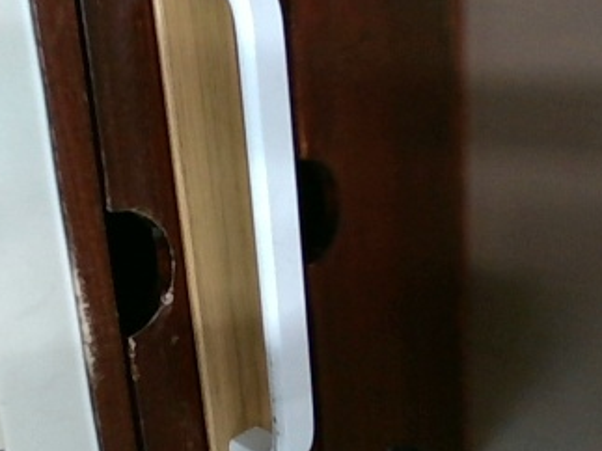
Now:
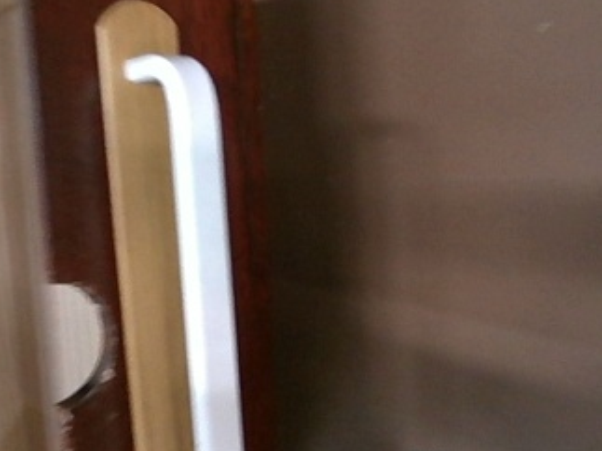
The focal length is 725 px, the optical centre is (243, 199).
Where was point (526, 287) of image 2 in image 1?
out of view
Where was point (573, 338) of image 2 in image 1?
out of view
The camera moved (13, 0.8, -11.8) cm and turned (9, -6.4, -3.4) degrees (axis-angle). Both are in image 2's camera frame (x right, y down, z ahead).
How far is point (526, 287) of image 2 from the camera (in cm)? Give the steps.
In image 1: out of view, so can't triangulate
Estimated depth ≈ 29.1 cm
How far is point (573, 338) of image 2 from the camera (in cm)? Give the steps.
In image 1: out of view, so can't triangulate
Estimated depth ≈ 27.7 cm
